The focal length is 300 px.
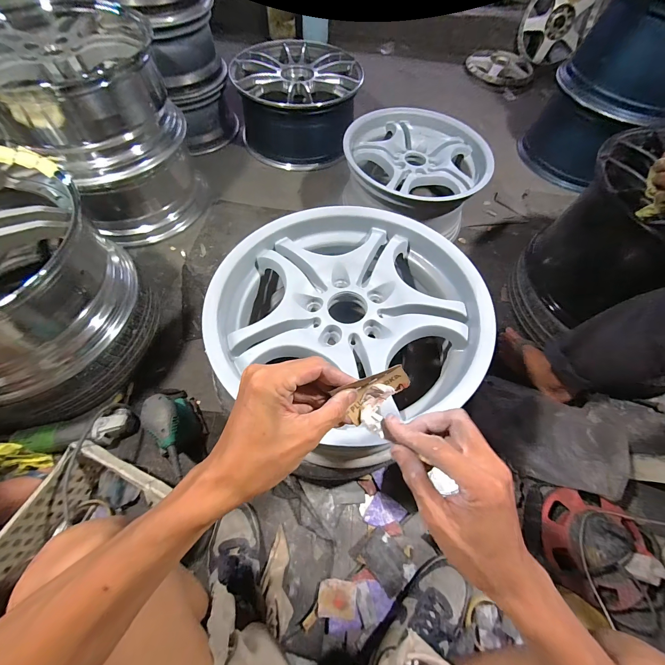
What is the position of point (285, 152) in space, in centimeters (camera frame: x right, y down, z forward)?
(-20.6, -79.3, 131.3)

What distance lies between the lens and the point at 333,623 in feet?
1.902

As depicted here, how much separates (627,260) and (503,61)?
149.4 cm

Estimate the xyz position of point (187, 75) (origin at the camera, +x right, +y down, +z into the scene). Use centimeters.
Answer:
(-53.2, -93.9, 109.0)

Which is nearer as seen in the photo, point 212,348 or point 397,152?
point 212,348

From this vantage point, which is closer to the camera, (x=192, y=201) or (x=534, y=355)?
(x=534, y=355)

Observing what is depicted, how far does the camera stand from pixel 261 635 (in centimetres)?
41.9

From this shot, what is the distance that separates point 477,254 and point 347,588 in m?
1.005

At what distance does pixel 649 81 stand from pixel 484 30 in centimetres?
95.2

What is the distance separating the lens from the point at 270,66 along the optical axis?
1142 millimetres

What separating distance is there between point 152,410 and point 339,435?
470 mm

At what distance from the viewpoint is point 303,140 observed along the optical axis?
1.276 m

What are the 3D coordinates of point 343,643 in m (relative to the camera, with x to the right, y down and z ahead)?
(0.022, 0.602, 0.577)

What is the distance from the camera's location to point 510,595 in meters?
0.224

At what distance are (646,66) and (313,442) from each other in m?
1.540

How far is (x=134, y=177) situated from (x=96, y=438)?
0.752 metres

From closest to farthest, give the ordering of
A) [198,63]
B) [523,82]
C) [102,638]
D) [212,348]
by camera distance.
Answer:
[102,638] → [212,348] → [198,63] → [523,82]

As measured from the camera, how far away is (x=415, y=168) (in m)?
0.921

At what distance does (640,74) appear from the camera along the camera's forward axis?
963 mm

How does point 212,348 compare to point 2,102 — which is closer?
point 212,348

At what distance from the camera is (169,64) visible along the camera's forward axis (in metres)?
1.032

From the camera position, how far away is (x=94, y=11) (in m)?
0.818

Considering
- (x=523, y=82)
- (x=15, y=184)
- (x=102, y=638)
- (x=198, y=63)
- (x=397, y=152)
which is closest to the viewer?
(x=102, y=638)
